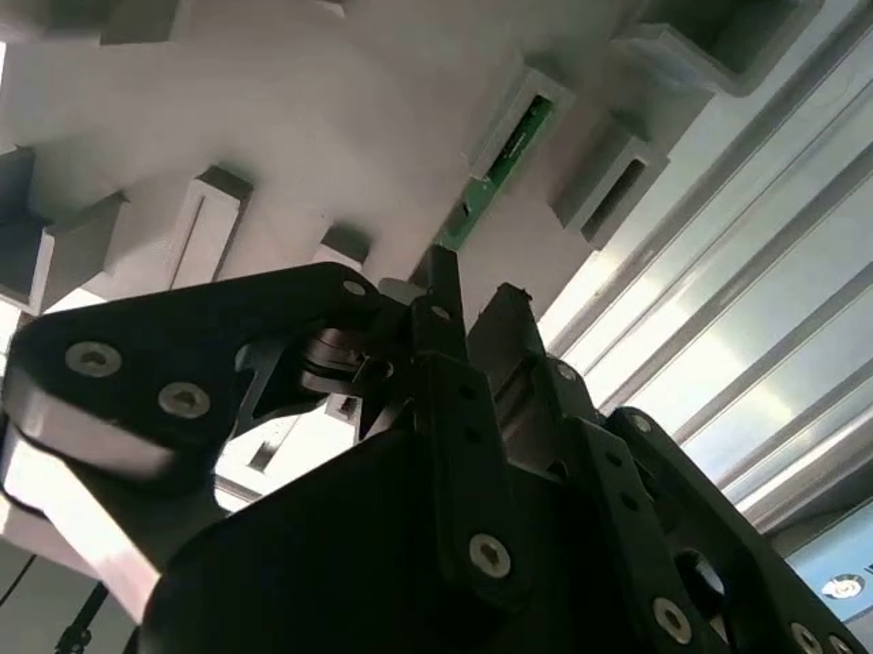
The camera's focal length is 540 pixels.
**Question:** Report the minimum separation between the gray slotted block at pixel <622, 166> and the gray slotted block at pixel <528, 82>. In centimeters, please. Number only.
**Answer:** 2.1

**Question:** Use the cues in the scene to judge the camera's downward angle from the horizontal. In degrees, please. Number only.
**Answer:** 60

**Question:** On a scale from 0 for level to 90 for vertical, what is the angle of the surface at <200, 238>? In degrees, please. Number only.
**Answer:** 6

